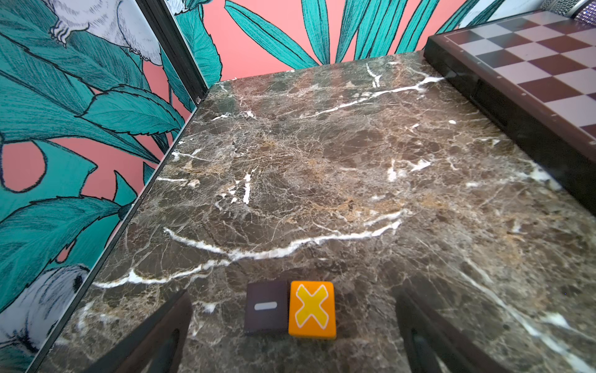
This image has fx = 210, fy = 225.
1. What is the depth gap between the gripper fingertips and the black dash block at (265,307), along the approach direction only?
2.7 centimeters.
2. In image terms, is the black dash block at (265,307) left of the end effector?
Yes.
